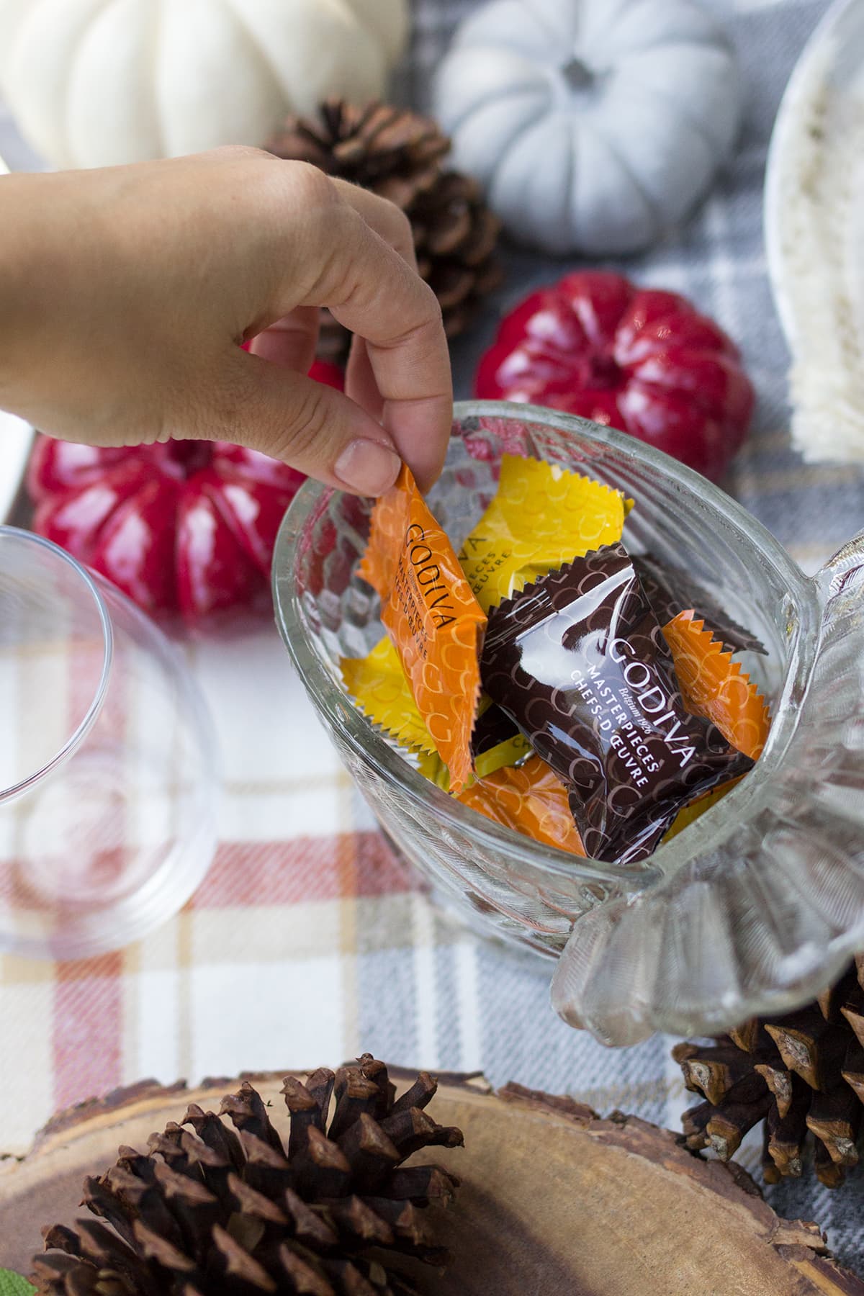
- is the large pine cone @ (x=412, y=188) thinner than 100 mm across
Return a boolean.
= True
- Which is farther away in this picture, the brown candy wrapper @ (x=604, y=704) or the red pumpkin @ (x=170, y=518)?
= red pumpkin
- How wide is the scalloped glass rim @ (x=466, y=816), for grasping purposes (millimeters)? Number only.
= 91
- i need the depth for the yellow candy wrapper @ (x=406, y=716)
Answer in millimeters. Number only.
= 300
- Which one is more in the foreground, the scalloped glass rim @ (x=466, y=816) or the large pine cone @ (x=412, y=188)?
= scalloped glass rim
